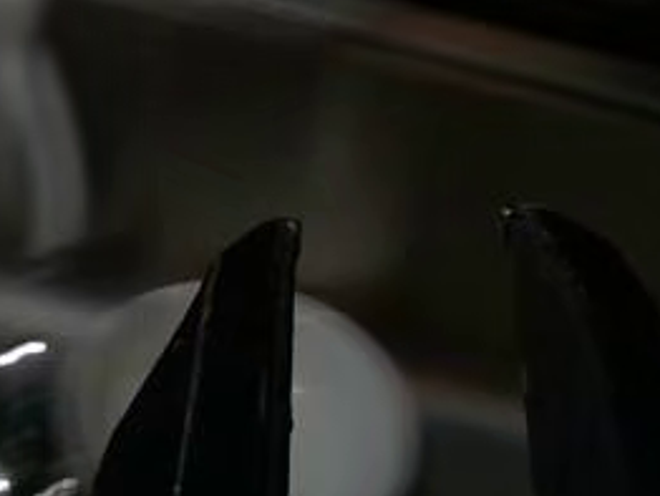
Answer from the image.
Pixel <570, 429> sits 8.7 centimeters from the camera.
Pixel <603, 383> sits 8.2 centimeters from the camera.
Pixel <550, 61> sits 42.8 centimeters from the camera.
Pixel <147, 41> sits 42.1 centimeters from the camera.
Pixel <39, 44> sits 41.7 centimeters from the camera.
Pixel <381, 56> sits 42.0 centimeters from the camera.
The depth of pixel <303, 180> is 44.4 centimeters.
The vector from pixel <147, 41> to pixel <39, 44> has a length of 4.6 centimeters.
